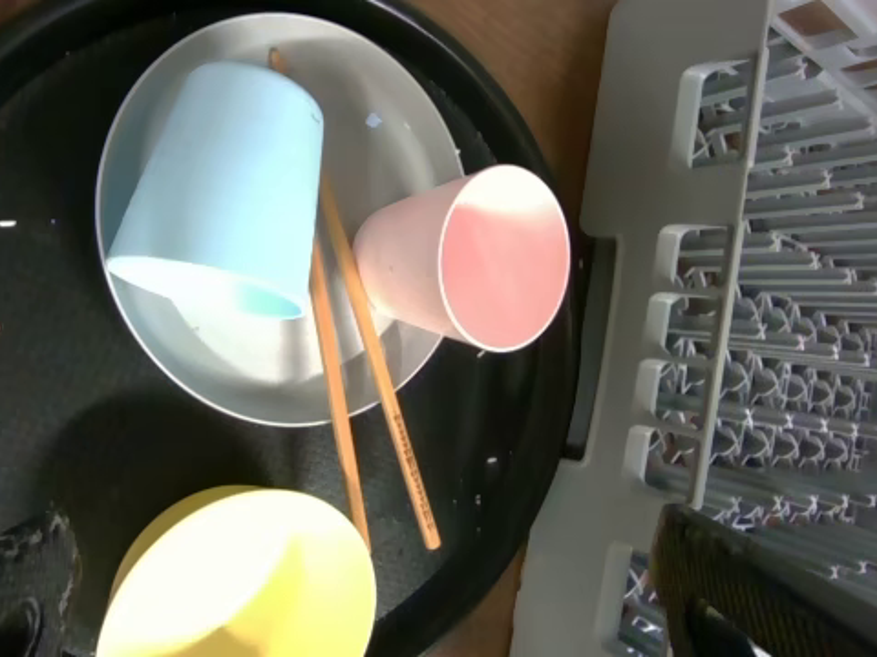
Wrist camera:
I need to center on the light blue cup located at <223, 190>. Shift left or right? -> Left
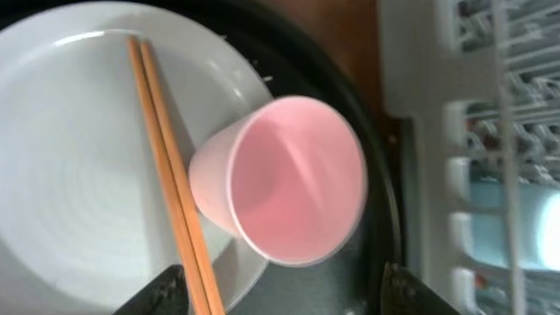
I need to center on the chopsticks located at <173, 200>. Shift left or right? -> Left
